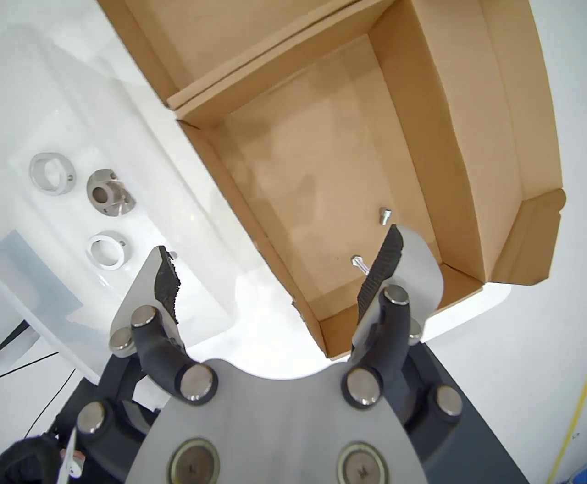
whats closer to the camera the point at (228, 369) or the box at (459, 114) The point at (228, 369) is closest.
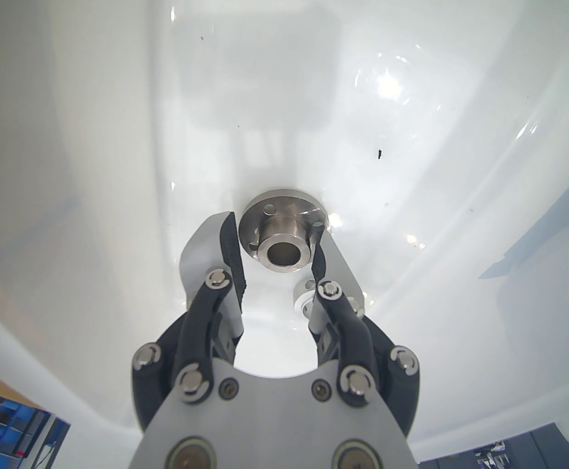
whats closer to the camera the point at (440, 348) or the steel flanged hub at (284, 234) The steel flanged hub at (284, 234) is closest.
